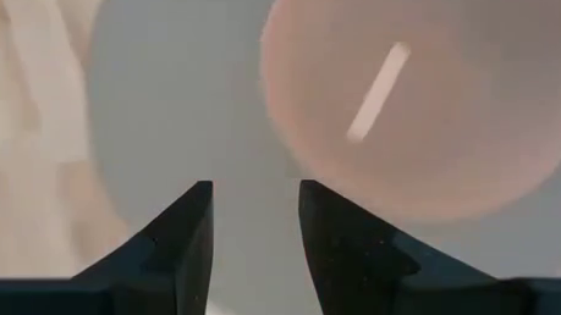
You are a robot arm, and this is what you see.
Give me the depth of the grey plate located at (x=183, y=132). Answer: 0.288 metres
Figure out whether the grey plate lies left or right of the hand. Answer: left
